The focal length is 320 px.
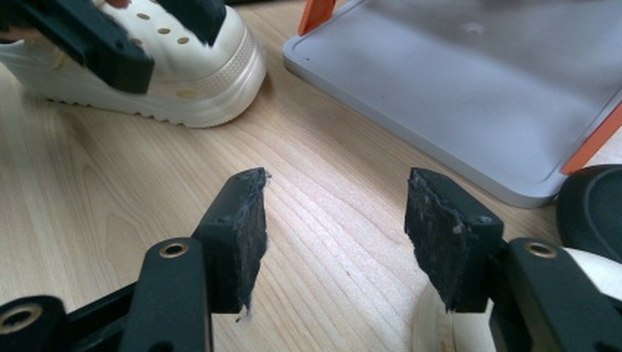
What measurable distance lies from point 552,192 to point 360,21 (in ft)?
0.722

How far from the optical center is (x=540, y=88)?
22.9 cm

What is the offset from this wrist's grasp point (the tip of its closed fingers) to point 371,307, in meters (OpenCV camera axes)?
(0.023, 0.062, 0.054)

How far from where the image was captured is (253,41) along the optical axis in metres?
0.241

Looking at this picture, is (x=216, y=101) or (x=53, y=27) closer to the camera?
(x=53, y=27)

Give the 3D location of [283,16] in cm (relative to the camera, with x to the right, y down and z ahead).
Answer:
(-2.8, -17.0, 34.0)

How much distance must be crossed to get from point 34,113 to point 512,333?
1.275 feet

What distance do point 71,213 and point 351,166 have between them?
20.1 cm

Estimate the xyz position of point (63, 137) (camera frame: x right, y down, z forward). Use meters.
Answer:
(-0.211, -0.033, 0.271)

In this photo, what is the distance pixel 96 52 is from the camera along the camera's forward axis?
121mm

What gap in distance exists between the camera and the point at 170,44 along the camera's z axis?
0.218 m

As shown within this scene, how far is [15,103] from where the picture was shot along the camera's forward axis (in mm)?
308

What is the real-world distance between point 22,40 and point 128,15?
102mm

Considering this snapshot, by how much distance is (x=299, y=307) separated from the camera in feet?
0.560

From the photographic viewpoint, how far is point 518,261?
6.4cm

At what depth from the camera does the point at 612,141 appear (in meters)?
0.206

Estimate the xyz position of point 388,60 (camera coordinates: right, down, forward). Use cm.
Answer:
(6.5, -9.7, 26.8)

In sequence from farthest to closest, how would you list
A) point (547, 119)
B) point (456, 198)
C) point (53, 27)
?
1. point (547, 119)
2. point (53, 27)
3. point (456, 198)

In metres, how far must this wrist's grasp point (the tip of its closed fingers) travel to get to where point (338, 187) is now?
0.099

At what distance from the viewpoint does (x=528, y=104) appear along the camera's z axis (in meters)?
0.221

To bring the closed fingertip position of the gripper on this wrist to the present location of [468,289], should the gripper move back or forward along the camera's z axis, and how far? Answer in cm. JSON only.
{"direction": "back", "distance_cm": 3.7}

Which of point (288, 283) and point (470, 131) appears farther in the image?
point (470, 131)

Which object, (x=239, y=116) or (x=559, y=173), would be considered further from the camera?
(x=239, y=116)

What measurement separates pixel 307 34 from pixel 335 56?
1.66 inches

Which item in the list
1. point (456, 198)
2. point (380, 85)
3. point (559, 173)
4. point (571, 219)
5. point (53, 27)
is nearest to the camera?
point (456, 198)

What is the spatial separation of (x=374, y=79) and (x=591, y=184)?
15.5 centimetres

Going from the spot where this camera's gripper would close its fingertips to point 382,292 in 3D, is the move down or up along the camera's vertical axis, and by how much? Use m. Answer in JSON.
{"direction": "down", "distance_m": 0.056}
